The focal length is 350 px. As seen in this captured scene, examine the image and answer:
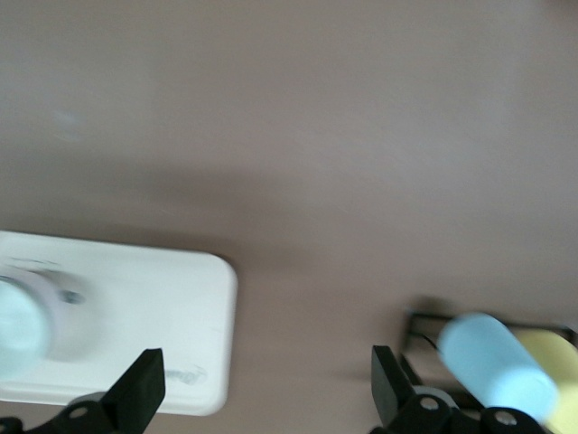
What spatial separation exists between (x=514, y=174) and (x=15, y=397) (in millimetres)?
694

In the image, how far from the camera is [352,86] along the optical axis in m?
0.401

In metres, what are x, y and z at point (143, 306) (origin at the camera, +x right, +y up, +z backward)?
(-0.188, -0.108, -0.440)

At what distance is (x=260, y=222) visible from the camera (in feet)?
1.400

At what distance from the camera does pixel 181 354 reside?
453mm

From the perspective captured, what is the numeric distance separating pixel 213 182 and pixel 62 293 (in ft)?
0.772

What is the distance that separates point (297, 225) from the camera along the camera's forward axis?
16.88 inches

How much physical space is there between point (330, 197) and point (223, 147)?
0.139m

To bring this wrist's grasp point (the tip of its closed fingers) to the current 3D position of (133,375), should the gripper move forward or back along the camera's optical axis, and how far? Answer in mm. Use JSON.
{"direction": "back", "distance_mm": 39}

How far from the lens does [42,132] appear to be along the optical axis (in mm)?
399

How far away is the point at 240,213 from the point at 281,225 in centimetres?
5.1

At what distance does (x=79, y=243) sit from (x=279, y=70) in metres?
0.315

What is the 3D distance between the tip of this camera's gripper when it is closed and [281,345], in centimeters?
31.0

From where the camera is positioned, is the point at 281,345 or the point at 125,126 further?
the point at 281,345

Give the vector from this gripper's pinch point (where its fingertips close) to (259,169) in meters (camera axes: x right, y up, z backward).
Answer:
(-0.028, 0.123, -0.251)

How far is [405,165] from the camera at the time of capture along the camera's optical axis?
419mm

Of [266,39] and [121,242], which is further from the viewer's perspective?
[121,242]

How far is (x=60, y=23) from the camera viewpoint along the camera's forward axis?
1.243 ft

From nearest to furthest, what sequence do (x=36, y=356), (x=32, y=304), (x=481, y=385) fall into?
(x=481, y=385) → (x=32, y=304) → (x=36, y=356)

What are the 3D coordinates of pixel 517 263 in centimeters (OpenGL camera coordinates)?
(29.1, -5.5, -44.6)

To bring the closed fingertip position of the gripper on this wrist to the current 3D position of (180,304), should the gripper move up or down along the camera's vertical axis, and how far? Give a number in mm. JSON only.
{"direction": "down", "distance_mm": 43}

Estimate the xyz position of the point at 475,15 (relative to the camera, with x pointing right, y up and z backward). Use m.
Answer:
(0.207, 0.231, -0.390)

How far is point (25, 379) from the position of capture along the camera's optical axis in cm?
45.0

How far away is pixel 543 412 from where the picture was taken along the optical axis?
302 mm

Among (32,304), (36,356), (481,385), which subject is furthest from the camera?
(36,356)

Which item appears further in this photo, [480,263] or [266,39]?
[480,263]

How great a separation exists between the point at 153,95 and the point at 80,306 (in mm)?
276
